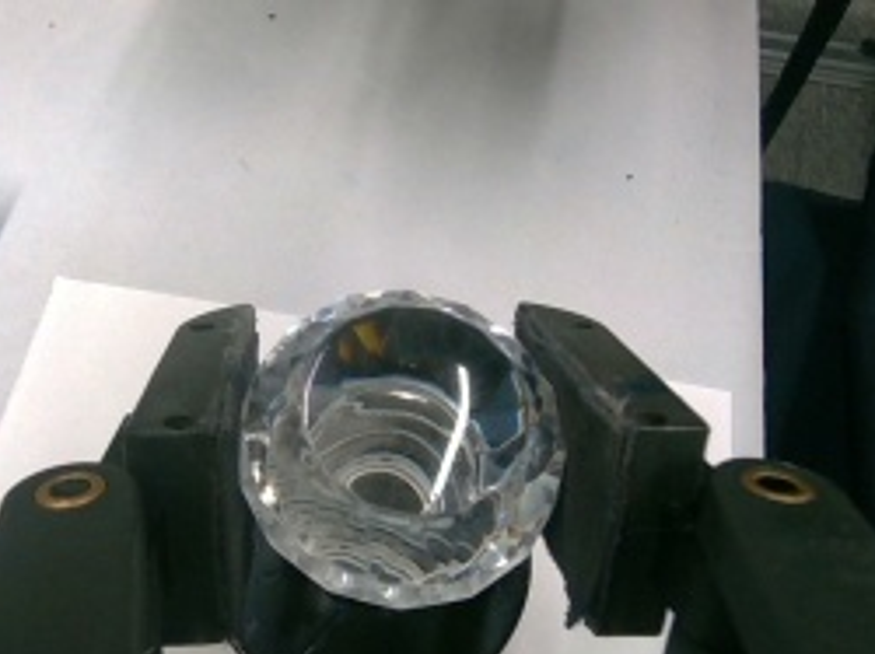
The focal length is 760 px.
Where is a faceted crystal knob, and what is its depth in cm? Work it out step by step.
Location: (400, 463)
Edge pixels: (243, 449), (561, 449)
Apparent size = 561 − 243 = 318 px
Actual size ≈ 3.5 cm
Depth = focal length × actual size / apparent size = 760 × 3.5 / 318 = 8.4 cm
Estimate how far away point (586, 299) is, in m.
0.17
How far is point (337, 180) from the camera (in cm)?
18.2
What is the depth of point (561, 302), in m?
0.17
